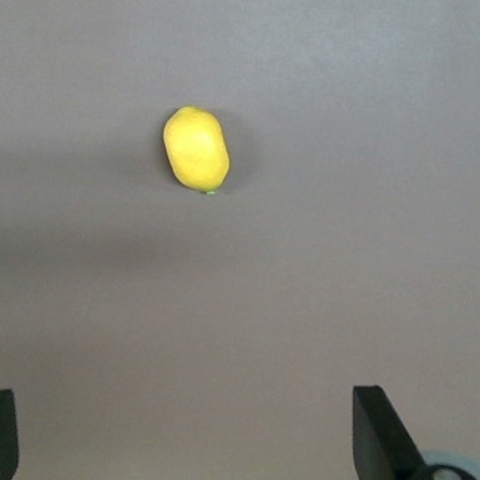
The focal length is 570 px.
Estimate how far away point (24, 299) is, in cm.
63.9
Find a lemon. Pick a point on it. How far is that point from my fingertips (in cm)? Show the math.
Where the fingertips would meet: at (186, 395), depth ≈ 16.4 cm
Lemon: at (195, 146), depth ≈ 56.1 cm
Ahead = object depth - fingertip depth = 56.1 - 16.4 = 39.7 cm
Right of the fingertips ≈ -1.7 cm
Down from the fingertips ≈ -9.9 cm
Straight-line distance = √(ahead² + right² + down²) = √(39.7² + (-1.7)² + (-9.9)²) = 41.0 cm
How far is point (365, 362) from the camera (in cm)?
65.2
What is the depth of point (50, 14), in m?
0.581
